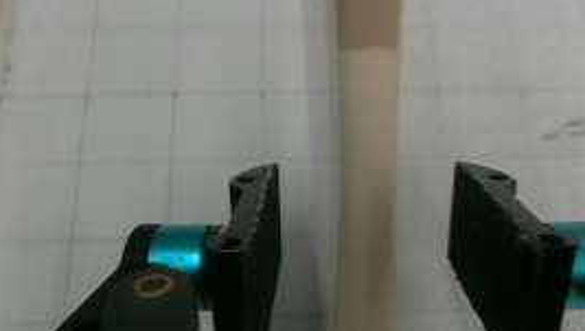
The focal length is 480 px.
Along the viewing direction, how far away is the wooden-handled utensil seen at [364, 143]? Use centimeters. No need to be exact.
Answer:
13 centimeters
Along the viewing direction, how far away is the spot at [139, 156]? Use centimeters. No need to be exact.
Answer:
13 centimeters
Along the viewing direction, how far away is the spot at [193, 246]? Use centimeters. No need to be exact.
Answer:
8 centimeters
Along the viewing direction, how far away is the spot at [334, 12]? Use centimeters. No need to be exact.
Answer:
14 centimeters
